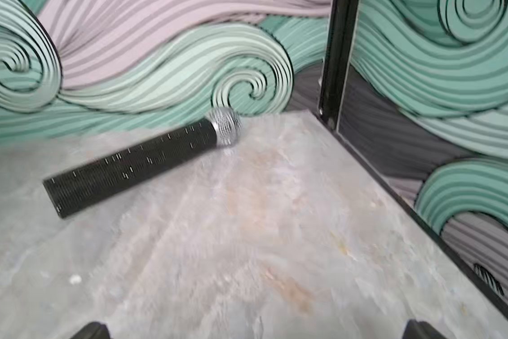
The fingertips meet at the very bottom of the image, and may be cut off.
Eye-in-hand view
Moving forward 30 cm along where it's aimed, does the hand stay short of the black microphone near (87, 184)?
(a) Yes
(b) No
(b)
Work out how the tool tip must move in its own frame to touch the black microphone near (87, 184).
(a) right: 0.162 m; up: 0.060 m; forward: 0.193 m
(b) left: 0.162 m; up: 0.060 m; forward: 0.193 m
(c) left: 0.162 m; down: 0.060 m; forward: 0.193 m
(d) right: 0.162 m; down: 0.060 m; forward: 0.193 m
(c)
